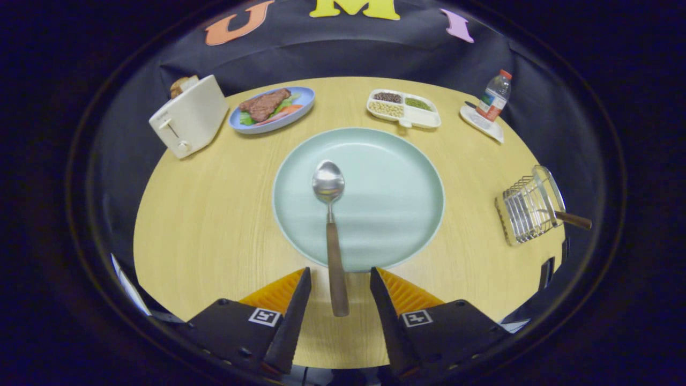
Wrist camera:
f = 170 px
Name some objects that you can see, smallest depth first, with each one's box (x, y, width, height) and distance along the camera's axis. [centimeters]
light green plate: [273, 128, 172, 144], 21.2 cm
spoon with wooden handle: [312, 160, 37, 157], 21.8 cm
brown steak: [239, 88, 52, 34], 28.7 cm
white divided tray: [367, 89, 74, 39], 30.2 cm
blue oval plate: [229, 86, 86, 48], 33.3 cm

